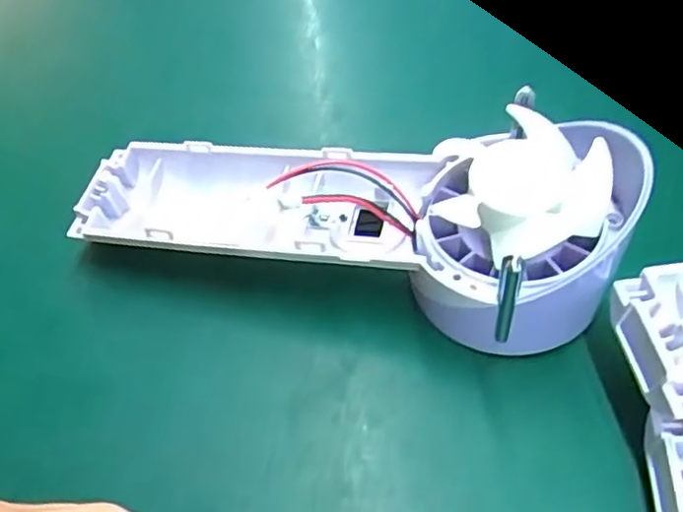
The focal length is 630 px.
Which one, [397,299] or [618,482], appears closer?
[618,482]

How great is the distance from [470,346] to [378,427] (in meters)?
0.038

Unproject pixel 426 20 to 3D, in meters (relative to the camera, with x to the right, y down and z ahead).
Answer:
(0.025, -0.070, 0.185)

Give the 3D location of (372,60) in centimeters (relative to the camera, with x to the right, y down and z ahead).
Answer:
(1.1, -6.8, 21.7)

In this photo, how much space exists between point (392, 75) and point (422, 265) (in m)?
0.085

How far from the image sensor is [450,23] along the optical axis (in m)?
0.196

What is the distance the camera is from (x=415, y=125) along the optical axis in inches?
11.25

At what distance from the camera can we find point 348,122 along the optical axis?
0.922 feet

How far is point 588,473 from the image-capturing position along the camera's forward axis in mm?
172

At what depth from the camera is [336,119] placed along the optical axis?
0.921ft

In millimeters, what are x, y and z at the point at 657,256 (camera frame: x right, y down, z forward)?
(88, 0, 174)

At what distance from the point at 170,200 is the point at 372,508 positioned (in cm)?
14.0

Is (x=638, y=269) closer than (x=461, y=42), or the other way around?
(x=638, y=269)

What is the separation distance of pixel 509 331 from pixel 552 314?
0.014m

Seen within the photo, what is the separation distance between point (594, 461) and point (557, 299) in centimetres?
4.7

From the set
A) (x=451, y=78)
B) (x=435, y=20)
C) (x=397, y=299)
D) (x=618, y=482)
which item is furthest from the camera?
(x=451, y=78)

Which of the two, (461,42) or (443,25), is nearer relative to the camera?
(443,25)

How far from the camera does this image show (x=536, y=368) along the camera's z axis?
193mm

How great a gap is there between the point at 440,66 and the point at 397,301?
90 mm

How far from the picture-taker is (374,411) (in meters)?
0.187

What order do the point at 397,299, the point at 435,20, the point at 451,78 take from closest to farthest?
the point at 435,20 → the point at 397,299 → the point at 451,78

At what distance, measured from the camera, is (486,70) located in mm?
251

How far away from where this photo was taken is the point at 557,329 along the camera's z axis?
179mm
